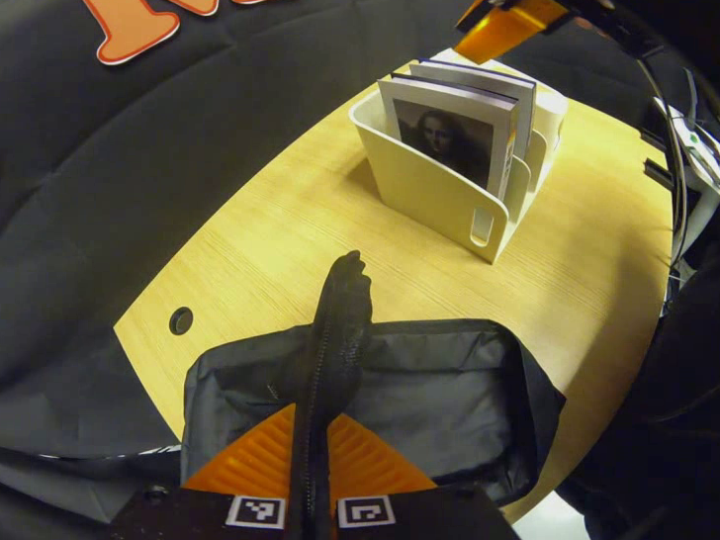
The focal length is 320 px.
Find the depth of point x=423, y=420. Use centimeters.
33 centimeters
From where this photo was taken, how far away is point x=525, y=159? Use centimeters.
41 centimeters
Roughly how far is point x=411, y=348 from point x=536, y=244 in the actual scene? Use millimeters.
278 millimeters
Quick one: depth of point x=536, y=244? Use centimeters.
45 centimeters
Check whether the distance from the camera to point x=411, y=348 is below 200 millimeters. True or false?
False
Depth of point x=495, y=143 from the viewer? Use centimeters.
30 centimeters
